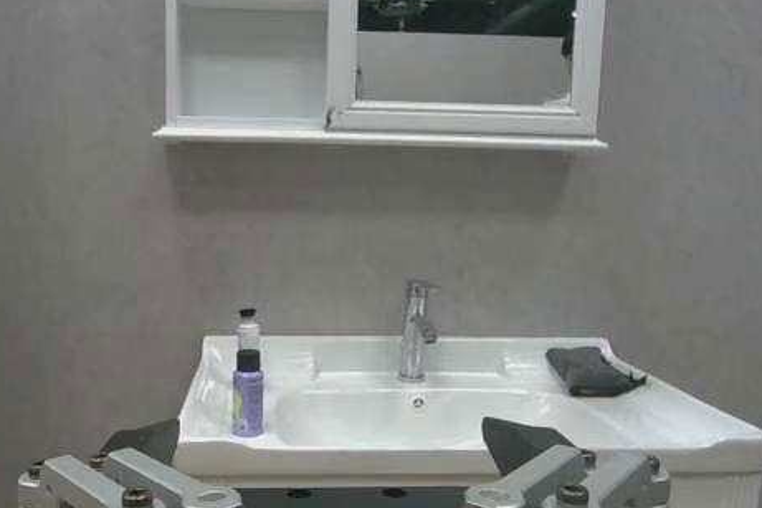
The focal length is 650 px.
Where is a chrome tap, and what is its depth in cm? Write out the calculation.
Pixel: (419, 331)
Edge pixels: (415, 380), (424, 281)
Apparent span = √((424 - 415)² + (380 - 281)²) = 99 px
Real span ≈ 19.1 cm
Distance from the camera = focal length · real span / apparent span = 650 · 19.1 / 99 = 125.4 cm
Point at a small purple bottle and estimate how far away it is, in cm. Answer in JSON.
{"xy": [250, 368], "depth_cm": 91.6}
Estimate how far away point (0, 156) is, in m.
1.222
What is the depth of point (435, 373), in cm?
128.6
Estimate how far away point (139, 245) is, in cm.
125.7
